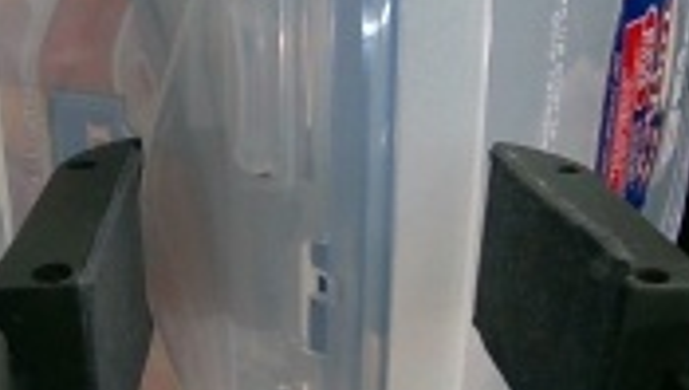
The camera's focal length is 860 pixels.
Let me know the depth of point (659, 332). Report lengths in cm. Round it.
around 8 centimetres
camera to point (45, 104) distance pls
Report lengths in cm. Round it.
around 15 centimetres
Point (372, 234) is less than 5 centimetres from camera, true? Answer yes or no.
no
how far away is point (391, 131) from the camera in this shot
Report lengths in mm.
around 107 millimetres
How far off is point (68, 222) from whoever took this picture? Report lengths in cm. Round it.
around 9 centimetres
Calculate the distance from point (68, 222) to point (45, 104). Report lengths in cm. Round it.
around 6 centimetres
